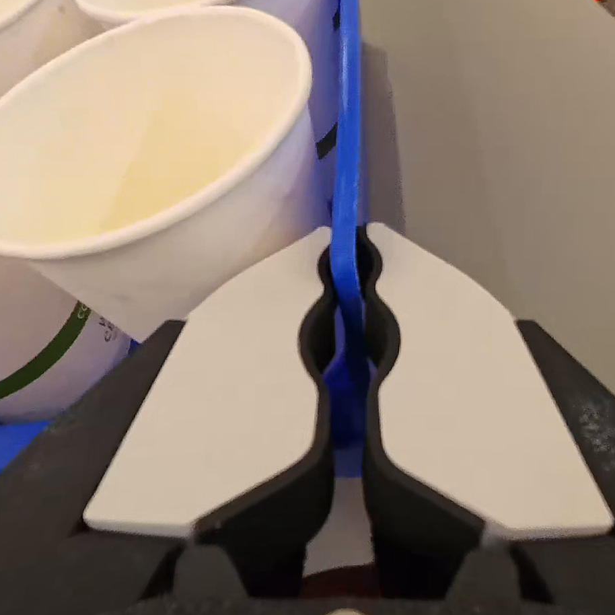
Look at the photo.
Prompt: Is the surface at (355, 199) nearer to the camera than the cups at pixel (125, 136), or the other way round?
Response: The surface at (355, 199) is nearer.

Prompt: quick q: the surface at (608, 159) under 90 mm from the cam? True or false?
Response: False.

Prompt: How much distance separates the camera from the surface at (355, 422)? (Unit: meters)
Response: Depth: 0.136 m.

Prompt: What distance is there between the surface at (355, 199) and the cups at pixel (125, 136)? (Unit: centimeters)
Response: Just about 8.2 cm.

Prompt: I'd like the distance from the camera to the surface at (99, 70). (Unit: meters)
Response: About 0.155 m from the camera.

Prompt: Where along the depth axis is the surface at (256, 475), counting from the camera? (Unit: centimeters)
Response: Depth: 7.1 cm.

